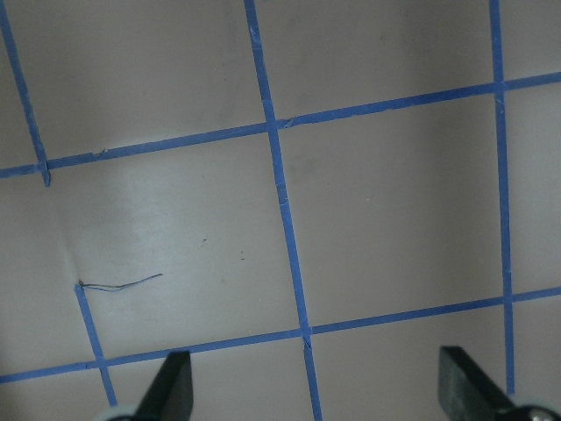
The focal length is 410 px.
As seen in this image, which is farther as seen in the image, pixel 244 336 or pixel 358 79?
pixel 244 336

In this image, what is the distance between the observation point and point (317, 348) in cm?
48.7

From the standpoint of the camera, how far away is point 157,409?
0.359 ft

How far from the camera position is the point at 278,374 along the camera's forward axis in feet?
1.621

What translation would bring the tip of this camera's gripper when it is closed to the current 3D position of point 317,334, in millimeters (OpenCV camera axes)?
(30, 89, 322)

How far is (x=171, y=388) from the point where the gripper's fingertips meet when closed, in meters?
0.060

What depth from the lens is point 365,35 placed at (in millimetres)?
408

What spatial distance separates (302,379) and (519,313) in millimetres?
269

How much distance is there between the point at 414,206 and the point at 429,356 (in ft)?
0.617

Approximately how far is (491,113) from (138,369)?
494mm

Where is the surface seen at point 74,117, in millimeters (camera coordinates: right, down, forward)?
(-216, -96, 422)

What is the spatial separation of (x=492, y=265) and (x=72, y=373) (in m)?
0.511

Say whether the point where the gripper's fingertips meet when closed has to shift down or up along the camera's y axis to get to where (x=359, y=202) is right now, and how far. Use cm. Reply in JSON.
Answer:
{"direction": "up", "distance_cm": 6.7}

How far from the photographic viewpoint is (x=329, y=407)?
1.657ft

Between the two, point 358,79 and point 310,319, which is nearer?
point 358,79

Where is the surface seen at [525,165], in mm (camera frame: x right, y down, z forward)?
(263, -49, 440)

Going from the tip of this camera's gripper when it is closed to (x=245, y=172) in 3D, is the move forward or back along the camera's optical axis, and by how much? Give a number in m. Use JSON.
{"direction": "forward", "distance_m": 0.278}

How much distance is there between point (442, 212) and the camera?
451 millimetres

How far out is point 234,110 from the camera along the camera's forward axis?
1.387 ft

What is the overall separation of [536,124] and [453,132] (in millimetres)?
89

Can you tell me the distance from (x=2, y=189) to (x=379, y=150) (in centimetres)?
40.8

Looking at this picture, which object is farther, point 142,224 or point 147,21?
point 142,224

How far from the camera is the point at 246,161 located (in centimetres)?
43.5

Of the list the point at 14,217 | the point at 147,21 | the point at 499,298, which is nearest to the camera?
the point at 147,21

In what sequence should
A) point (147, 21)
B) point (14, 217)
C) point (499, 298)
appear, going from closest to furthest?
point (147, 21) → point (14, 217) → point (499, 298)

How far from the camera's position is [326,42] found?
16.10 inches

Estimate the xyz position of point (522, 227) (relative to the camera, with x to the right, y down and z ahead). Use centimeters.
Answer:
(26.9, 1.9, 45.6)
